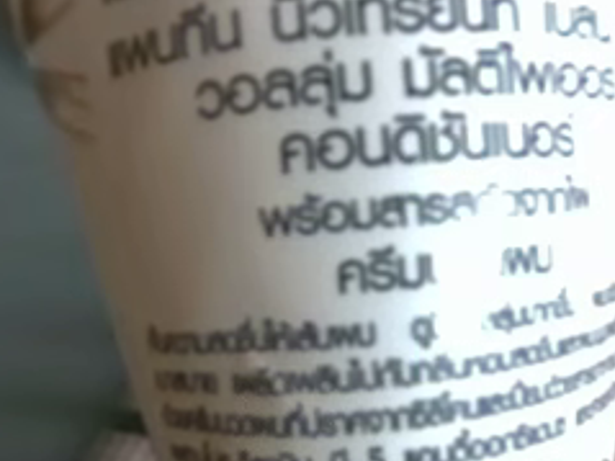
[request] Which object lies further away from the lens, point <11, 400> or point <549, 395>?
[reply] point <11, 400>
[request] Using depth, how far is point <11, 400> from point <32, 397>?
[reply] 8 millimetres
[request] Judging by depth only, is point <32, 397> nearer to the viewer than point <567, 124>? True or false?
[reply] false
